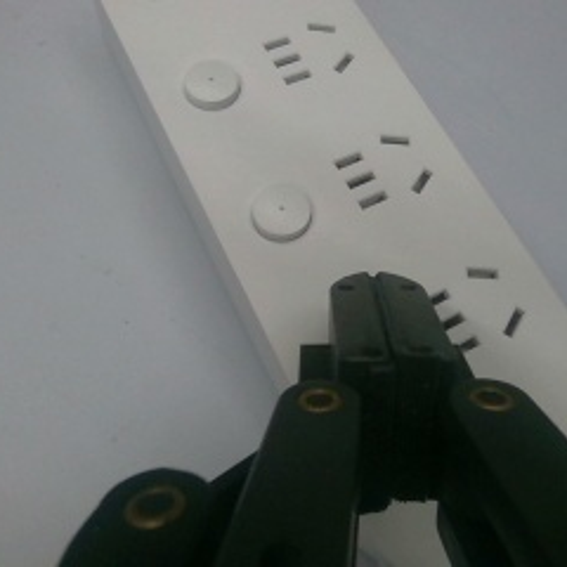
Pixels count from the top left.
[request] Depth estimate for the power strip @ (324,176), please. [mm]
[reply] It's 128 mm away.
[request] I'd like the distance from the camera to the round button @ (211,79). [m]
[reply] 0.134 m or so.
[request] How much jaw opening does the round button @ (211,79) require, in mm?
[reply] Probably around 14 mm.
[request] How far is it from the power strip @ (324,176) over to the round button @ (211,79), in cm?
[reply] My estimate is 4.0 cm.
